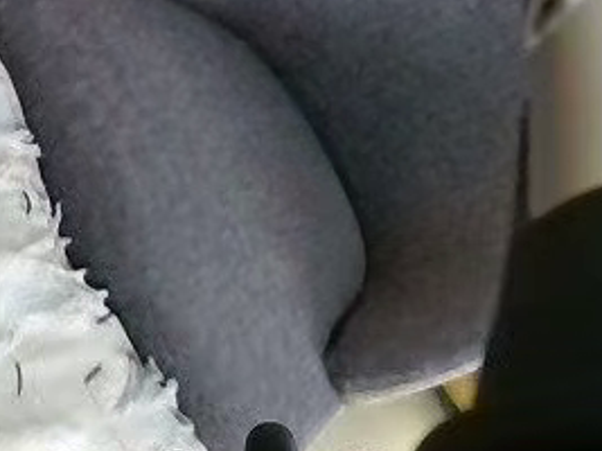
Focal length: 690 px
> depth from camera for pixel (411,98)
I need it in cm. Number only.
109.5
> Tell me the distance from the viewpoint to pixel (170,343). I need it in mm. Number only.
611
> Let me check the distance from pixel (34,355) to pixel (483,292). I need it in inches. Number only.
19.6
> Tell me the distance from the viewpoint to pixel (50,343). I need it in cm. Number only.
53.6
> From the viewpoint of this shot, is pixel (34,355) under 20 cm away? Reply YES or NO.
NO.
